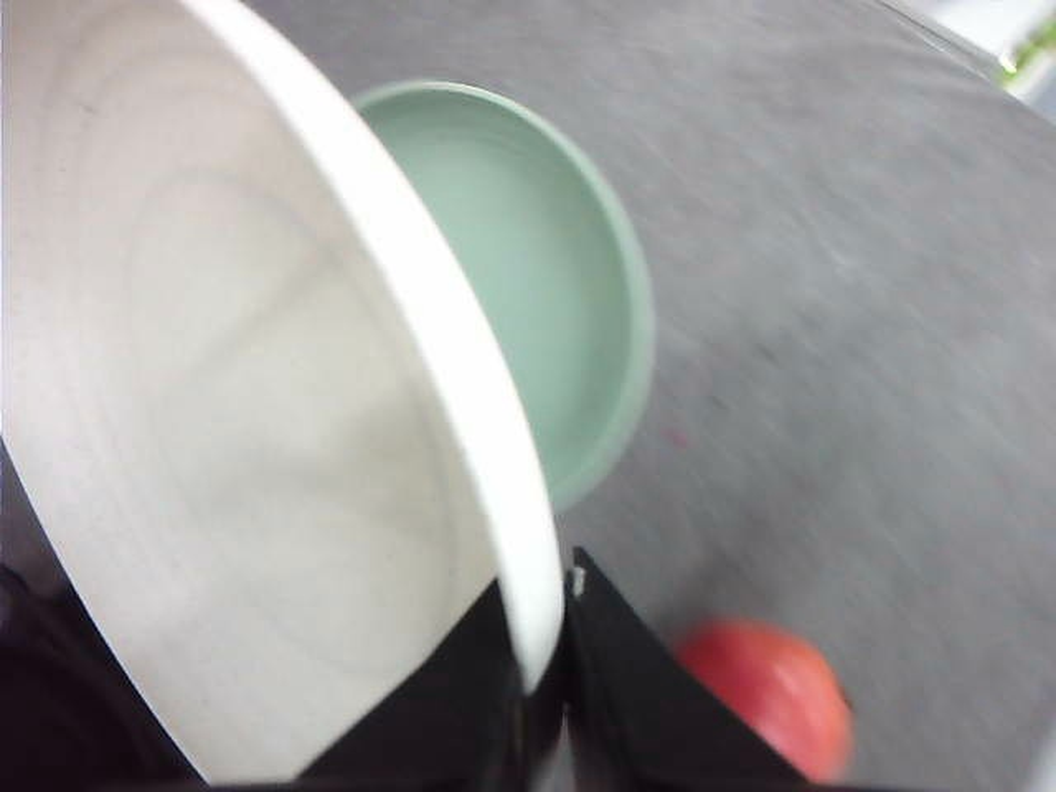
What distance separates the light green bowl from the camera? Maybe 323 millimetres.
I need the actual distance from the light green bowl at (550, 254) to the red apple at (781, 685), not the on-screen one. My estimate is 205 millimetres.
